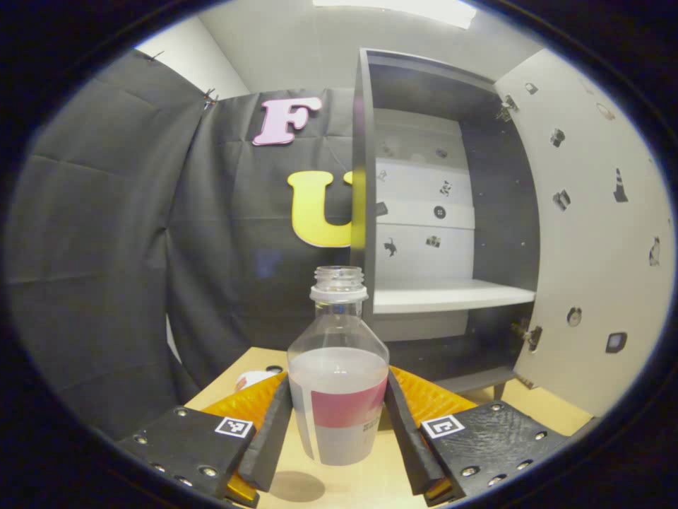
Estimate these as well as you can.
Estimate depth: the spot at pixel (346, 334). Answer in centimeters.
around 10.8 centimeters
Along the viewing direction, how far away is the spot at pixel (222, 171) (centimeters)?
around 77.6 centimeters
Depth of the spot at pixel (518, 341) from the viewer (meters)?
around 0.336 meters
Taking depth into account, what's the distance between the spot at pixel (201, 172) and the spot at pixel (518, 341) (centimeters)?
around 121.7 centimeters
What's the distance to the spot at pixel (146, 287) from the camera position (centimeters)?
around 59.4 centimeters
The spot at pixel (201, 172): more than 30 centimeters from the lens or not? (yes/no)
yes
